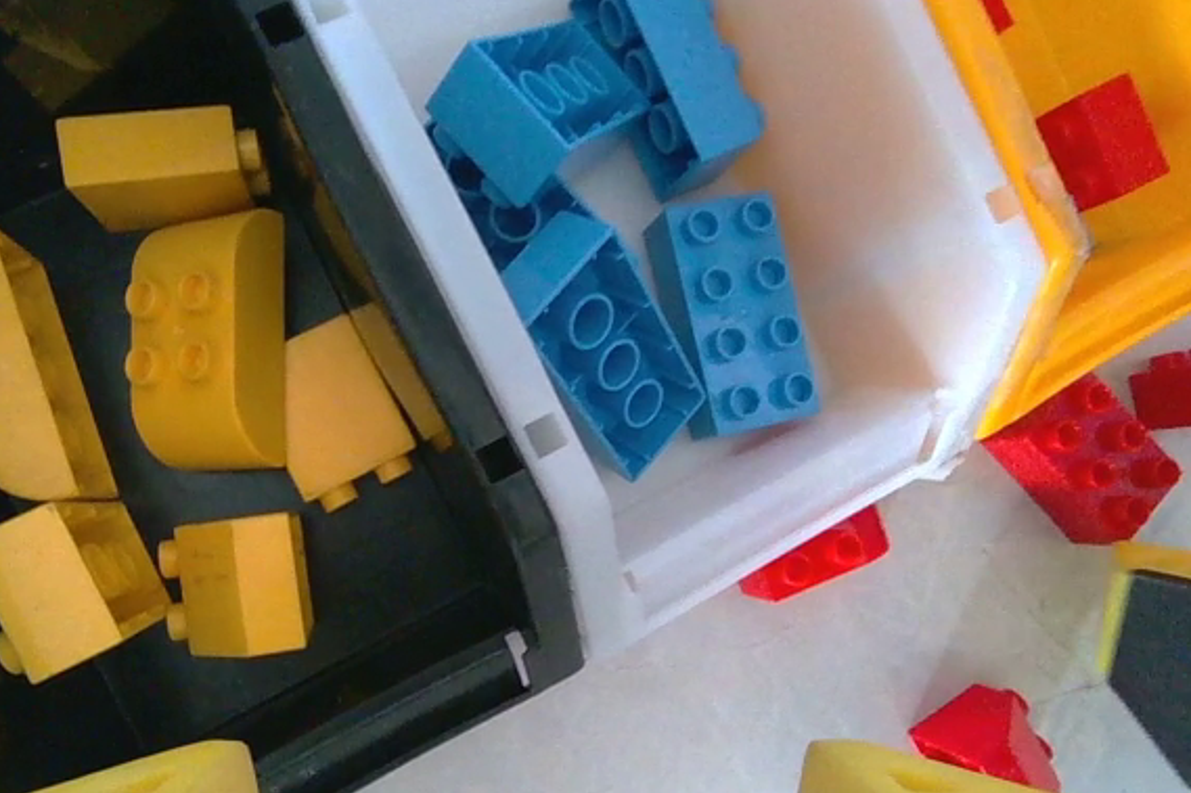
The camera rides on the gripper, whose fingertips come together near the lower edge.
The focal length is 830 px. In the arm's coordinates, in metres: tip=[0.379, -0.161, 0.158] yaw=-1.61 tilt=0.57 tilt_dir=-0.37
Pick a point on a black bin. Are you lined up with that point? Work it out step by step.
Black bin: pixel (398, 701)
Where the gripper would land: (441, 665)
Gap right in the image ≈ -0.010 m
Gap up in the image ≈ -0.008 m
Image right, in the arm's axes = (cos(yaw), sin(yaw)) = (cos(-1.61), sin(-1.61)) = (-0.039, -0.999)
Image up, in the arm's axes = (-sin(yaw), cos(yaw)) = (0.999, -0.039)
Move = gap right × image right + gap up × image up = -0.010 × (-0.039, -0.999) + (-0.008) × (0.999, -0.039) = (-0.008, 0.010) m
Goal = tip + move = (0.379, -0.161) + (-0.008, 0.010) = (0.371, -0.151) m
Length of the move = √((-0.008)² + 0.010²) = 0.013 m
Lined up (within 0.02 m)? 0.013 < 0.02, so yes
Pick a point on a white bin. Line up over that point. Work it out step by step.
White bin: pixel (869, 241)
Where the gripper would land: (441, 665)
Gap right in the image ≈ 0.109 m
Gap up in the image ≈ 0.102 m
Image right, in the arm's axes = (cos(yaw), sin(yaw)) = (cos(-1.61), sin(-1.61)) = (-0.039, -0.999)
Image up, in the arm's axes = (-sin(yaw), cos(yaw)) = (0.999, -0.039)
Move = gap right × image right + gap up × image up = 0.109 × (-0.039, -0.999) + 0.102 × (0.999, -0.039) = (0.098, -0.113) m
Goal = tip + move = (0.379, -0.161) + (0.098, -0.113) = (0.477, -0.274) m
Length of the move = √(0.098² + (-0.113)²) = 0.150 m
Already lined up (within 0.02 m)? 0.150 ≥ 0.02, so no
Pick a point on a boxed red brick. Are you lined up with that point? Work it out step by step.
Boxed red brick: pixel (1099, 137)
Where the gripper would land: (441, 665)
Gap right in the image ≈ 0.189 m
Gap up in the image ≈ 0.141 m
Image right, in the arm's axes = (cos(yaw), sin(yaw)) = (cos(-1.61), sin(-1.61)) = (-0.039, -0.999)
Image up, in the arm's axes = (-sin(yaw), cos(yaw)) = (0.999, -0.039)
Move = gap right × image right + gap up × image up = 0.189 × (-0.039, -0.999) + 0.141 × (0.999, -0.039) = (0.133, -0.194) m
Goal = tip + move = (0.379, -0.161) + (0.133, -0.194) = (0.512, -0.355) m
Length of the move = √(0.133² + (-0.194)²) = 0.235 m
Lined up (within 0.02 m)? 0.235 ≥ 0.02, so no
